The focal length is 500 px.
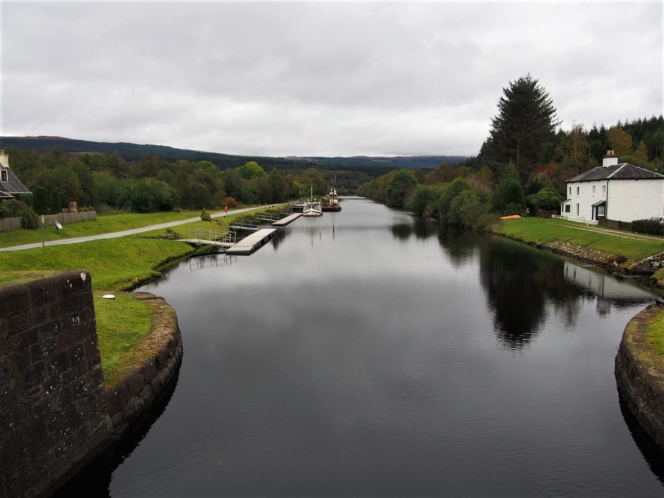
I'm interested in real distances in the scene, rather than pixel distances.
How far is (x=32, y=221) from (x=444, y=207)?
49383mm

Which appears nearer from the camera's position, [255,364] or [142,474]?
[142,474]

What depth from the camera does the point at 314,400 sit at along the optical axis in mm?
12258

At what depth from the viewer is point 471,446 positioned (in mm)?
10297

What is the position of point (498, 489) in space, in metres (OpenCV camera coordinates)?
(3.05, 4.39, 9.07)

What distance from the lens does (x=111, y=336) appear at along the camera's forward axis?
13.4 meters

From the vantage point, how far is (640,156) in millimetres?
64750

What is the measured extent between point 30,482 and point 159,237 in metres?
29.3

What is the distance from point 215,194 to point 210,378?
201ft

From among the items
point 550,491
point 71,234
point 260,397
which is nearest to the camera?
point 550,491

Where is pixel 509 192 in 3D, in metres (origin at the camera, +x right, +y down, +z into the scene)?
(20.39, -6.50, 56.88)

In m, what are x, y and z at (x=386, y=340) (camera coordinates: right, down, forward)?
(1.82, 3.07, 16.70)

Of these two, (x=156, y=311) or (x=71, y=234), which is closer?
(x=156, y=311)

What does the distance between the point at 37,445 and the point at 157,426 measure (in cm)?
313

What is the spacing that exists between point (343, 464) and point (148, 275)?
1972 centimetres

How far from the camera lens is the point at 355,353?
15.4 m

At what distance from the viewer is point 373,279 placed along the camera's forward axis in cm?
2691

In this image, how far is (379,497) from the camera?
8.83 m

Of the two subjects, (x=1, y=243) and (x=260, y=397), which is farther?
(x=1, y=243)

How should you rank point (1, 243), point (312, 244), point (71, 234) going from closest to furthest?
point (1, 243)
point (71, 234)
point (312, 244)

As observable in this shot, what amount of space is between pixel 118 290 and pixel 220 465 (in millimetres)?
14244

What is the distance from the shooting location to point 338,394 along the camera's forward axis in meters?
12.6

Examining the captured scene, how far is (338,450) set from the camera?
33.2ft
